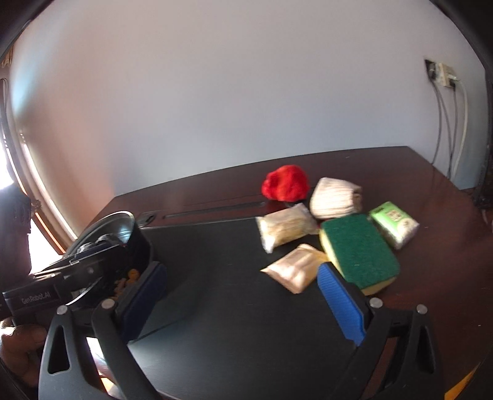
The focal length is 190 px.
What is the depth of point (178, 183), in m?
0.54
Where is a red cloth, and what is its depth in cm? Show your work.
Position in the image: (284, 182)
Endpoints: (262, 183), (307, 183)
Span in pixels = 307 - 262 = 45 px
Physical span ≈ 7.7 cm
Distance from the camera = focal length · physical span / span in pixels = 190 · 7.7 / 45 = 32.5 cm
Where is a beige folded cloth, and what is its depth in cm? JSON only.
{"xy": [334, 198], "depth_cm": 23.3}
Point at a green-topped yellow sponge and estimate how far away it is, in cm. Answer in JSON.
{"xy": [357, 249], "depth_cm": 17.0}
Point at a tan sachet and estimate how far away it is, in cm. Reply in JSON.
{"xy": [295, 267], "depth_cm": 18.7}
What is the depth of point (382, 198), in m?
0.25
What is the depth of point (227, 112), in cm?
45.3
